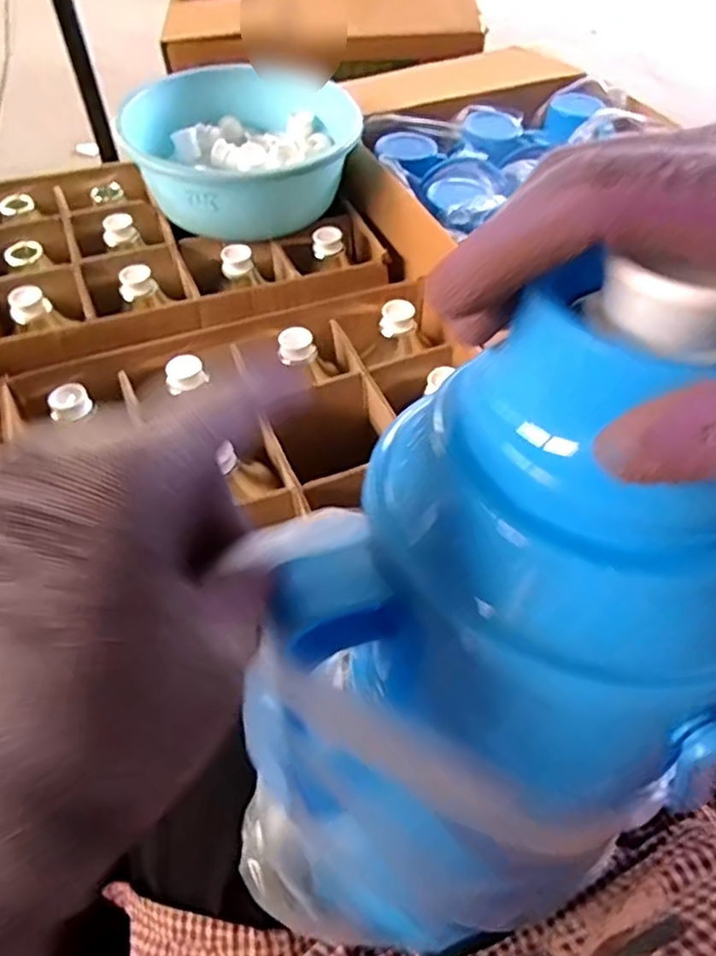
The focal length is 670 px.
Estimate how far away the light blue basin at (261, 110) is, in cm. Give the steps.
Edge pixels: (116, 128), (363, 128)
Actual span ≈ 40.3 cm
Span in pixels = 363 − 116 = 247 px
Depth = focal length × actual span ÷ span in pixels = 670 × 40.3 ÷ 247 = 109.3 cm
